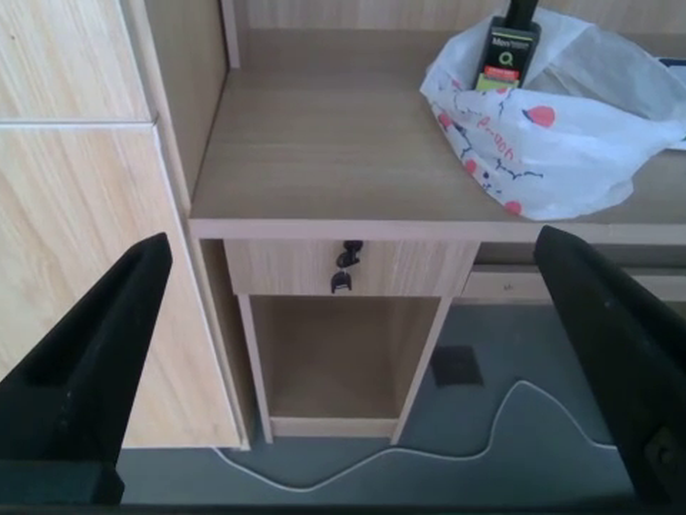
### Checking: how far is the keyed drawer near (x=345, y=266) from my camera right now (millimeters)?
About 517 millimeters from the camera.

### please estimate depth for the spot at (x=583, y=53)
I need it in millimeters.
About 616 millimeters from the camera.

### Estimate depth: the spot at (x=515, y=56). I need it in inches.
The spot at (x=515, y=56) sits about 23.4 inches away.

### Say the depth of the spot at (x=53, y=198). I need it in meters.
0.441 meters or so.

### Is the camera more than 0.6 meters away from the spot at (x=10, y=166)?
No.

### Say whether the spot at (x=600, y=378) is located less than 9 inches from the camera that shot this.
Yes.

